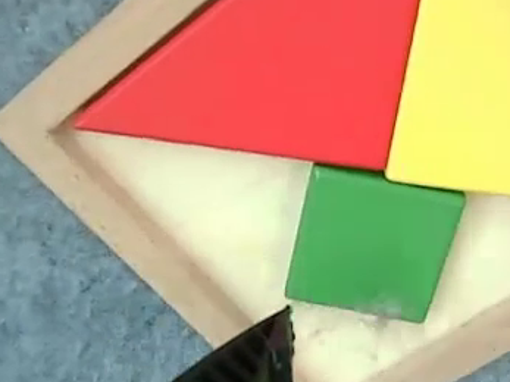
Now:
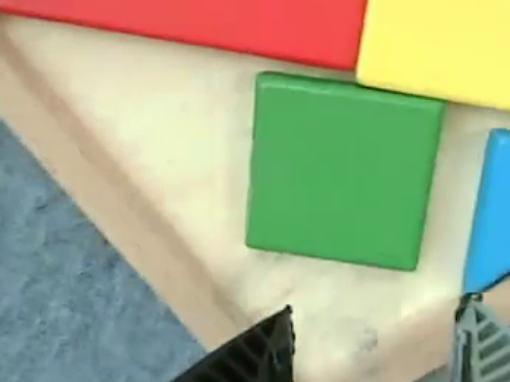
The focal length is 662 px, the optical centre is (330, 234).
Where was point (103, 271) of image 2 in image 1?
[145, 329]
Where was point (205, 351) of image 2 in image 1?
hidden
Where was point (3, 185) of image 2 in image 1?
[48, 275]
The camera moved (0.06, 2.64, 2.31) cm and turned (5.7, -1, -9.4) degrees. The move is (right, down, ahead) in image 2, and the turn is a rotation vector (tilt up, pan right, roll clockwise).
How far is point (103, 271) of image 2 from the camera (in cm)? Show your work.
Same point in image 1: (145, 329)
Lens distortion: small
Without the rotation = (145, 329) rotated by (-5.7, 1, 9.4) degrees = (136, 365)
Disparity in y = 365 - 271 = 94 px
Pixels from centre = 365 - 234 = 131 px
Depth = (focal length · move down - pixels from centre · move ahead) / disparity = (662 · 2.64 - 131 · 2.31) / 94 = (1747.68 - 302.61) / 94 = 1445.07 / 94 = 15.4 cm
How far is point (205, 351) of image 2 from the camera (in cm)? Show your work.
Same point in image 1: hidden, so can't triangulate
Depth ≈ 15.8 cm
